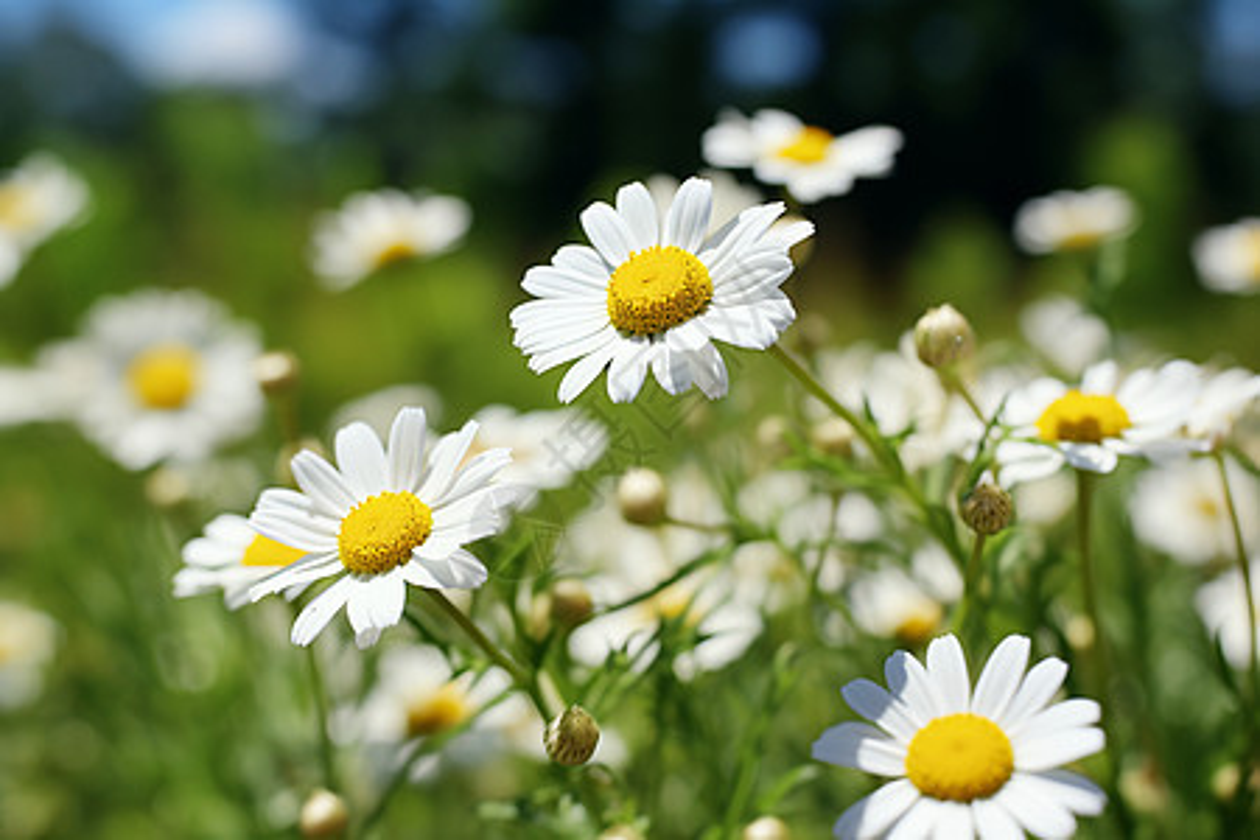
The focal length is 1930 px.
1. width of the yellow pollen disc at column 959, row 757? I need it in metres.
0.012
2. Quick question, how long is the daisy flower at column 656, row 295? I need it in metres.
0.037
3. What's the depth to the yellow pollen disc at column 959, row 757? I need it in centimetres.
20.9
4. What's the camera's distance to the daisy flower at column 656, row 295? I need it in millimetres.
227
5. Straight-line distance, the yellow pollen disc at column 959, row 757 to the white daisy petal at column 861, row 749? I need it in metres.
0.012
